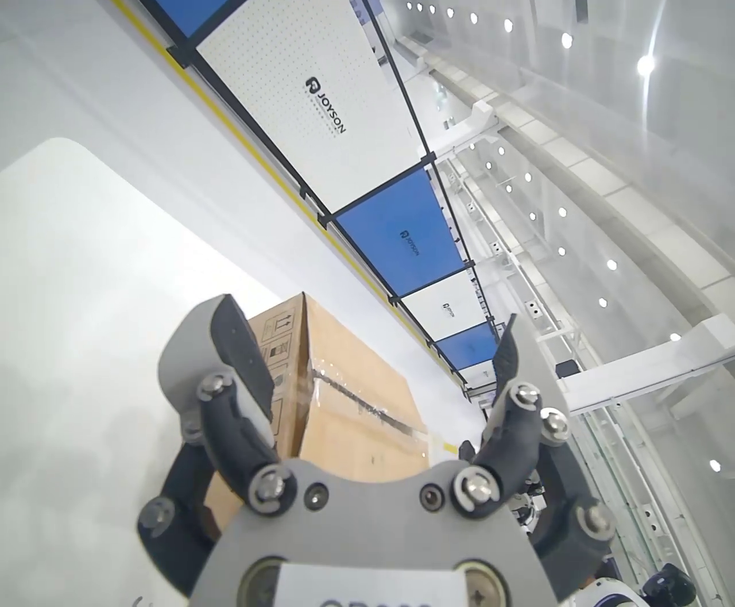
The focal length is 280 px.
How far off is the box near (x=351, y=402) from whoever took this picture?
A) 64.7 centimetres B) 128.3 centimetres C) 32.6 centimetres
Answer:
C
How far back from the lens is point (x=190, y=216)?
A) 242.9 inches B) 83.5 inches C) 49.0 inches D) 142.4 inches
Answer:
C
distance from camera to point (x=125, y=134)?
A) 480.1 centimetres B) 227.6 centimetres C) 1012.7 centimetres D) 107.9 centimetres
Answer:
D
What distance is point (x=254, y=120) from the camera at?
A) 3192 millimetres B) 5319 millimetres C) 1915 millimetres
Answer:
C
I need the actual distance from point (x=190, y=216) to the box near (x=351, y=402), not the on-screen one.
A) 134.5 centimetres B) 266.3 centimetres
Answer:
A
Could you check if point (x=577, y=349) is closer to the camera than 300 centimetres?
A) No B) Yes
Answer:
A
